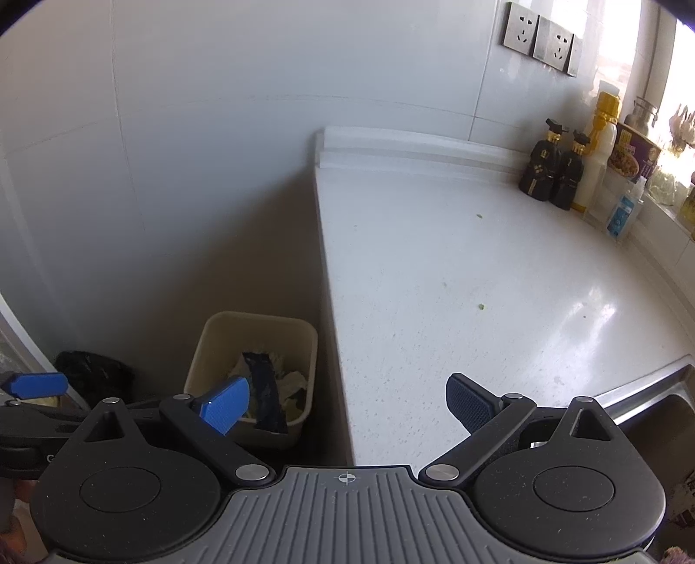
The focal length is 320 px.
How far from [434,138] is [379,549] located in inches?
21.08

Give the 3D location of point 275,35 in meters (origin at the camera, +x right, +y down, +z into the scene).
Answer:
(-0.104, -0.365, 0.322)

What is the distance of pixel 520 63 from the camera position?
1.218 ft

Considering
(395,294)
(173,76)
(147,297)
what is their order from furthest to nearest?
(147,297), (173,76), (395,294)

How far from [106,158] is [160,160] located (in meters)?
0.11

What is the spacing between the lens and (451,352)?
8.67 inches

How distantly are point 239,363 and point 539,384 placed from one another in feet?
1.83

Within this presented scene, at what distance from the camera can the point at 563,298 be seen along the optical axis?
28.6 centimetres

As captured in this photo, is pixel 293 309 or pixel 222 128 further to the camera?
pixel 293 309

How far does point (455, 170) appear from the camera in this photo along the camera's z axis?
1.619 ft

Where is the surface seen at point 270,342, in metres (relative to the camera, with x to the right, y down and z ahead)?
(-0.160, 0.083, 0.625)

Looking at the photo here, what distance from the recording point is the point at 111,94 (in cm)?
31.4

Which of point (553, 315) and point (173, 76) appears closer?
point (553, 315)

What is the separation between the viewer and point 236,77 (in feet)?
1.17

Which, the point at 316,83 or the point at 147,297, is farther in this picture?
the point at 147,297

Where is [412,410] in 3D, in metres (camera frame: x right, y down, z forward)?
(0.037, 0.066, 0.185)

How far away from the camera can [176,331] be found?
2.202 ft

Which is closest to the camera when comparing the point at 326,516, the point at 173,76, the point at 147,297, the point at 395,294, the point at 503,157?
the point at 326,516

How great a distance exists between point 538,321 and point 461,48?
1.365ft

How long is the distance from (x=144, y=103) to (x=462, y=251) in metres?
0.49

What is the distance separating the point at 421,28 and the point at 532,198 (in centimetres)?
34.6

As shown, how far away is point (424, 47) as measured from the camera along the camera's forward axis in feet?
1.17

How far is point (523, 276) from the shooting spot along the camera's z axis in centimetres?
30.2
